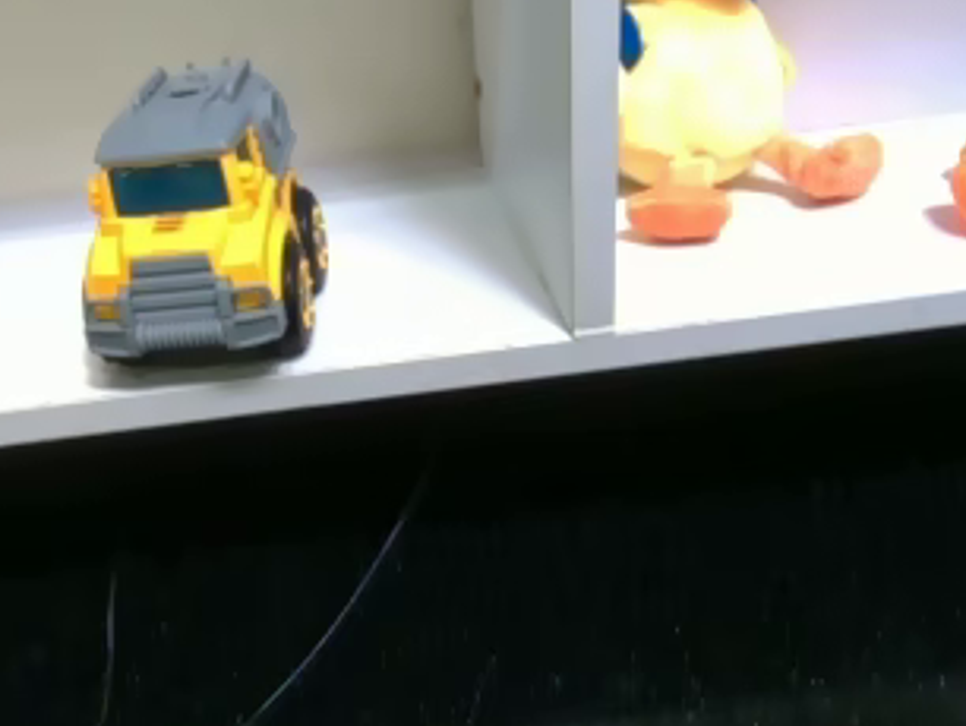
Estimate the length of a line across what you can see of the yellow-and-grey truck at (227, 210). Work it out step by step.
Physical size ≈ 6.6 cm
Edge pixels: (98, 216), (315, 207)
Size in the image = √((315 - 98)² + (216 - 207)²) = 217 px
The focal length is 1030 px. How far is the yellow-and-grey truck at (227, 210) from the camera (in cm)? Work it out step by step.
Distance = focal length · physical size / size in the image = 1030 · 6.6 / 217 = 31.3 cm
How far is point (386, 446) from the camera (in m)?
0.428
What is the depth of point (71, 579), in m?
0.375
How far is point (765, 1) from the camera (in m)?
0.397
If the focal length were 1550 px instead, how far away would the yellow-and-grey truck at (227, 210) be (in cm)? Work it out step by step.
Distance = focal length · physical size / size in the image = 1550 · 6.6 / 217 = 47.1 cm
